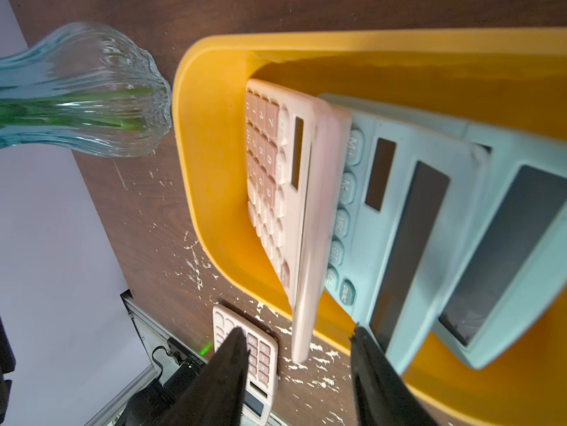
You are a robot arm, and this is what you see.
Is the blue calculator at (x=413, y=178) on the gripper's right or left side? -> right
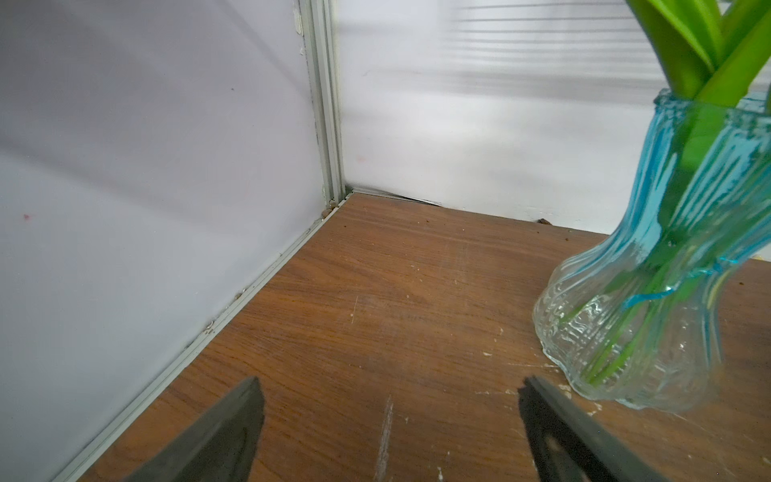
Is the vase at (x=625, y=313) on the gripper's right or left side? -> right
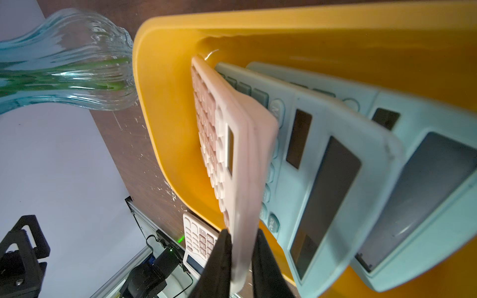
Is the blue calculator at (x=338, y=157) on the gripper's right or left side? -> right
